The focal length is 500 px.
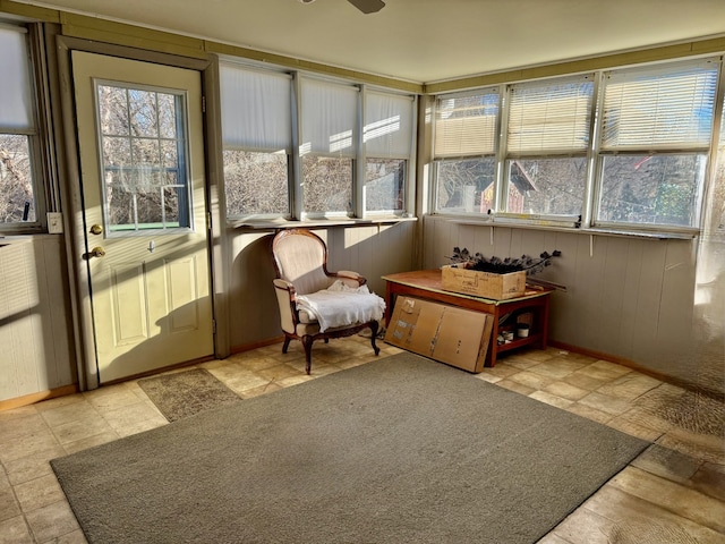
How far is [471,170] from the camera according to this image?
4.87m

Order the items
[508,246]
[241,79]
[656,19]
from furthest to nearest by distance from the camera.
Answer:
1. [508,246]
2. [241,79]
3. [656,19]

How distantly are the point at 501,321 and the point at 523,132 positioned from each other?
5.59 feet

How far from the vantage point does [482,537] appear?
198cm

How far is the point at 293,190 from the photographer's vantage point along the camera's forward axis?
14.1 ft

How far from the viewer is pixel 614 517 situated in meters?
2.12

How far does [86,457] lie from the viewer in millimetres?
2525

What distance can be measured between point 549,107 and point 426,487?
3329 millimetres

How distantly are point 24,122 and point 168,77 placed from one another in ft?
3.06

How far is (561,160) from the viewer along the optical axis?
420 cm

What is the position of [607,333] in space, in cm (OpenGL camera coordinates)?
(196, -49, -399)

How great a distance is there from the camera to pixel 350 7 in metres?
2.84

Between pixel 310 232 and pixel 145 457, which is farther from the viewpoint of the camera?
pixel 310 232

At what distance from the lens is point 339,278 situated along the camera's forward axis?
14.0 feet

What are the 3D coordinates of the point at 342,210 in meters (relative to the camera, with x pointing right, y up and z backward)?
(-0.19, 0.58, -4.73)

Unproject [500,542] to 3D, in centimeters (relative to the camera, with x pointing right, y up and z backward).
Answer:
(54, -106, -196)

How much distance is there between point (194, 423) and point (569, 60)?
383 centimetres

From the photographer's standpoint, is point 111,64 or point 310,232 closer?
point 111,64

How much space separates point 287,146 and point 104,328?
78.4 inches

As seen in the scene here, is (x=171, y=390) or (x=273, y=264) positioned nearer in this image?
(x=171, y=390)

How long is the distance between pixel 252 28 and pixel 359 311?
6.85 ft

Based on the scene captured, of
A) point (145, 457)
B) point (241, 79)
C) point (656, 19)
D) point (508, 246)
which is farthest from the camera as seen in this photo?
point (508, 246)

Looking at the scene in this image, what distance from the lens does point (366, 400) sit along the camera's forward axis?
126 inches
